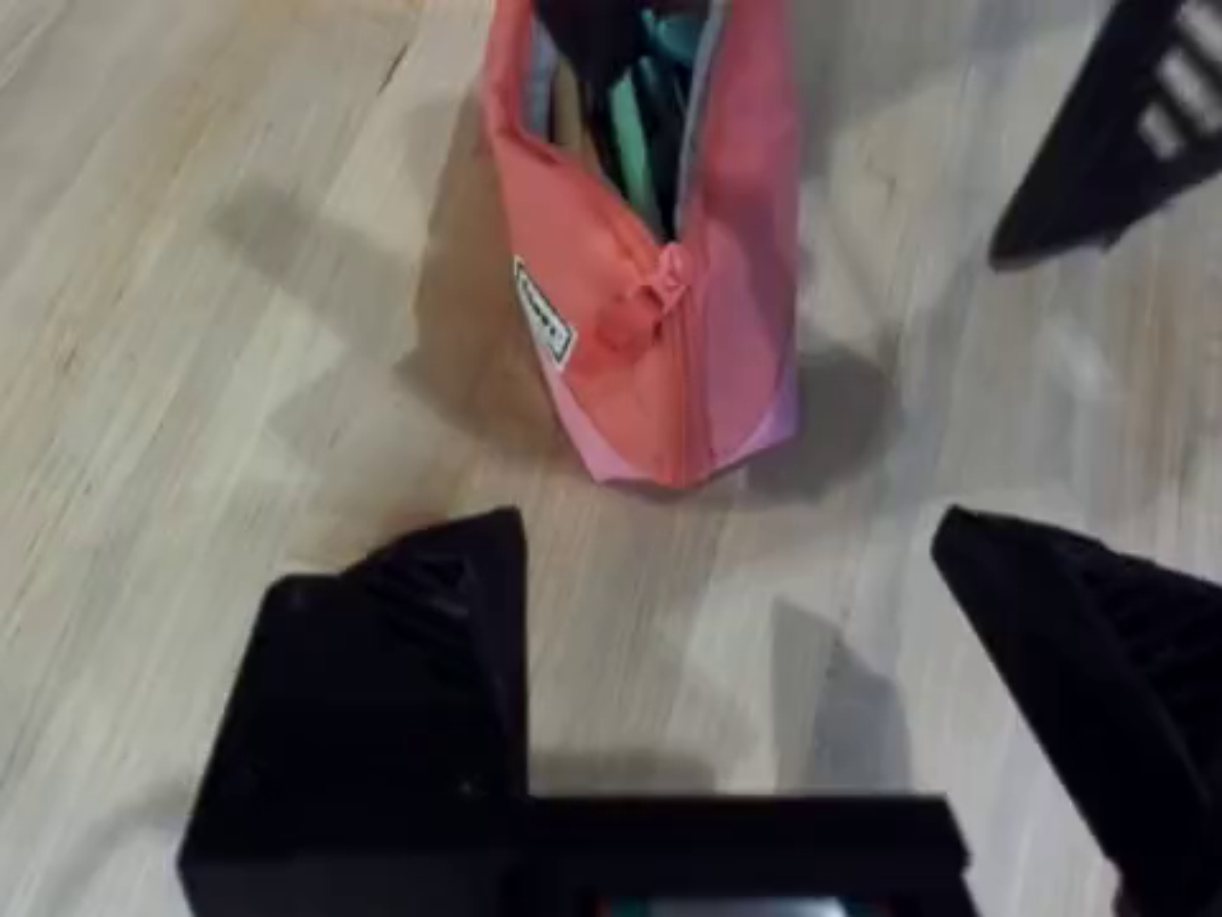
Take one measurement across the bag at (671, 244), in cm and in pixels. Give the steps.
Real size: about 9.0 cm
Opposite edges: (512, 244), (795, 244)
Size in the image = 795 - 512 = 283 px
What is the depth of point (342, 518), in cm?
31.5
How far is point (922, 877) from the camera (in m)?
0.084
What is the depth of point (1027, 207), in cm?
17.0
